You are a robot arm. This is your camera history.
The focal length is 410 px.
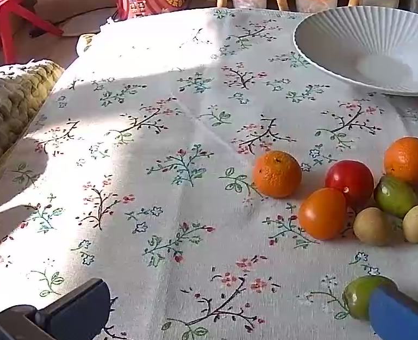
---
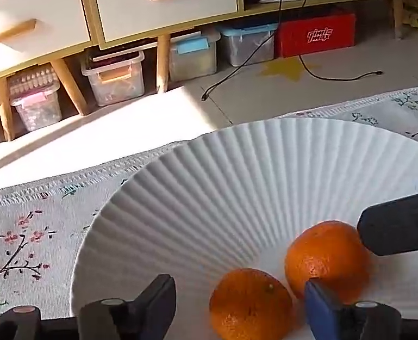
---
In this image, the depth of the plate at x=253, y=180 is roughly 23.4 cm.
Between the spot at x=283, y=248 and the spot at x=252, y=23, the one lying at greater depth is the spot at x=252, y=23.
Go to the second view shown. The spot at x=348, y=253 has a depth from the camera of 16.5 cm.
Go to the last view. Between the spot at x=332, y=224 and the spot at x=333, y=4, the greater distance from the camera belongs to the spot at x=333, y=4.
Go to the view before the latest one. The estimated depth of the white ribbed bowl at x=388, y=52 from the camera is 43.8 cm.
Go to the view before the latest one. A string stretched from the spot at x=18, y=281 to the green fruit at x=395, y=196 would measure 28.2 cm.
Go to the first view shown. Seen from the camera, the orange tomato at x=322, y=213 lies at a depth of 26.4 cm.
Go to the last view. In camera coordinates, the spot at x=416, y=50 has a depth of 122.7 cm.
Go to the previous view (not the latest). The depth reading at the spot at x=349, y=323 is 22.1 cm.
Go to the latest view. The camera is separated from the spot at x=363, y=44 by 127.1 cm.
